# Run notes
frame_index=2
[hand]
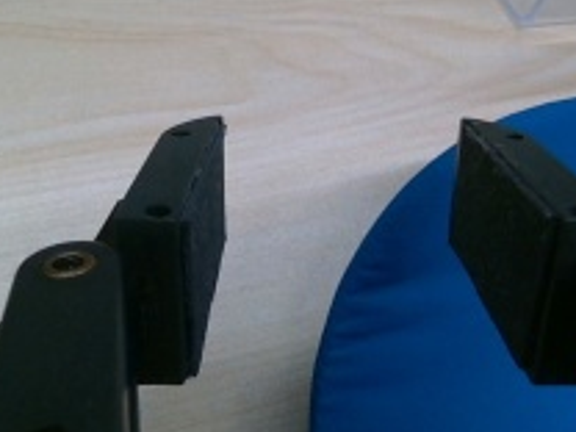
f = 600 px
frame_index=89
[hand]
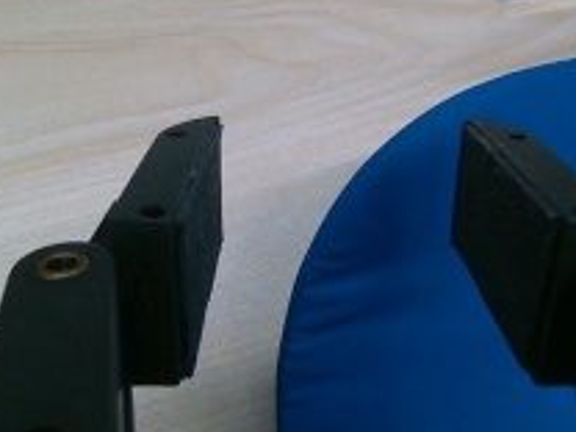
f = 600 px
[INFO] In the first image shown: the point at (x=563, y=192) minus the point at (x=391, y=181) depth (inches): -4
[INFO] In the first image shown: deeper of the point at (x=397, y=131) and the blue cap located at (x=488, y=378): point at (x=397, y=131)
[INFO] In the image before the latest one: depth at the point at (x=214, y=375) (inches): 5
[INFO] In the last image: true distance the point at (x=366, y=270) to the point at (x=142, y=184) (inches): 2
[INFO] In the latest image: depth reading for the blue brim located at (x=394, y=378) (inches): 4
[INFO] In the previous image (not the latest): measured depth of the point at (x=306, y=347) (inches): 6
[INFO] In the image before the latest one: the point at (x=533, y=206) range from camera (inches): 3
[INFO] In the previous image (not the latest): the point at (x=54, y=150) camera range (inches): 6
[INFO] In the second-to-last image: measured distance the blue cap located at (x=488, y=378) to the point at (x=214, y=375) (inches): 2
